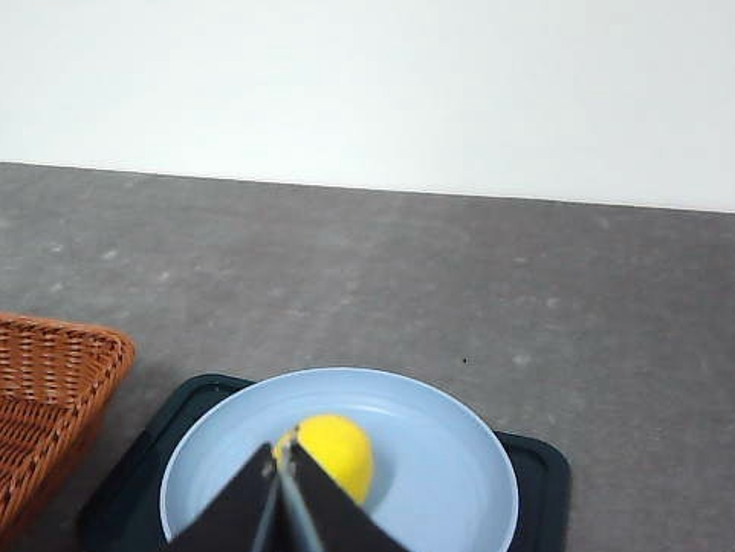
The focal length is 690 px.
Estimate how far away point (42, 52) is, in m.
0.83
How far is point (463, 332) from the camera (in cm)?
54.1
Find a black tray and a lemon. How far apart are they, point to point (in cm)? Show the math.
Black tray: pixel (119, 528), depth ≈ 40.5 cm
Lemon: pixel (339, 445), depth ≈ 37.3 cm
Offset across the image ≈ 13.7 cm
Depth offset = 40.5 - 37.3 = 3.2 cm
Total distance = √(offset across the image² + depth offset²) = √(13.7² + 3.2²) = 14.1 cm
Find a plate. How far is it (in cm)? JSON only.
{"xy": [442, 497], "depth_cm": 39.7}
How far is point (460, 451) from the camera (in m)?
0.41
